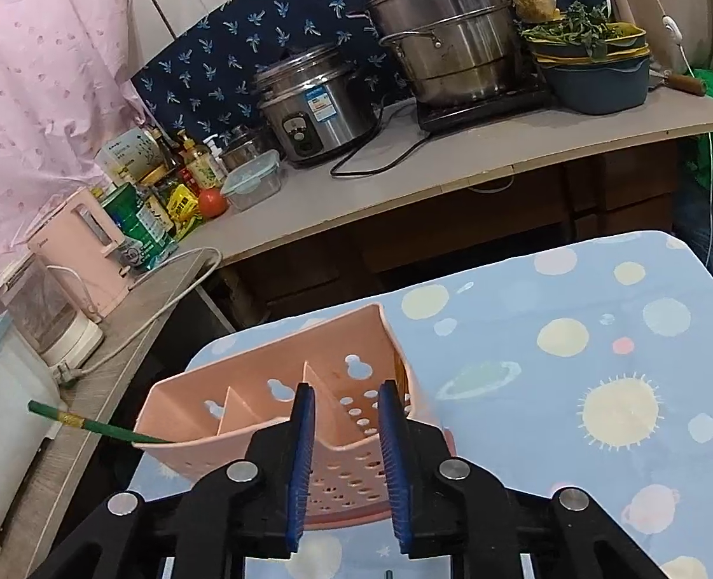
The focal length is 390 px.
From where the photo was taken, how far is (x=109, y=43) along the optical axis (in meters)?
0.89

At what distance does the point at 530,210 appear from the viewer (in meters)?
0.69

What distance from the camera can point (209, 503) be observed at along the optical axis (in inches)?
2.53

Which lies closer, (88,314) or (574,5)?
(574,5)

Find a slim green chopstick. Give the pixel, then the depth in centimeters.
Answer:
(88, 423), 19.7 centimeters

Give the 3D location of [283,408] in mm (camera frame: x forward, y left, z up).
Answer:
(272, 52, -86)

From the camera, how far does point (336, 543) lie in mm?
254

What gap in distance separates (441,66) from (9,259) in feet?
3.25

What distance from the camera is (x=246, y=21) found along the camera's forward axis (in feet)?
2.98

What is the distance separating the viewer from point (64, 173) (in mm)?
806

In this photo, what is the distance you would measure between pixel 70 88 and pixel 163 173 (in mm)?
421

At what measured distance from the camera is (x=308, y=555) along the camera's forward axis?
255mm

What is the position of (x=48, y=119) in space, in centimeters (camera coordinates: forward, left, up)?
(75.9, 84.1, 47.6)

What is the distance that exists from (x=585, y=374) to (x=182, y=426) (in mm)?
322

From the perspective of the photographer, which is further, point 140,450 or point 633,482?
point 140,450

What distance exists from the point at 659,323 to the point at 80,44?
1402 mm

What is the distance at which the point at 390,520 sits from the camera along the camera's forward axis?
25.5cm

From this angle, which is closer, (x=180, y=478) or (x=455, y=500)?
(x=455, y=500)

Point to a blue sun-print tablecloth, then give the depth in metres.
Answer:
(629, 381), 0.249 metres
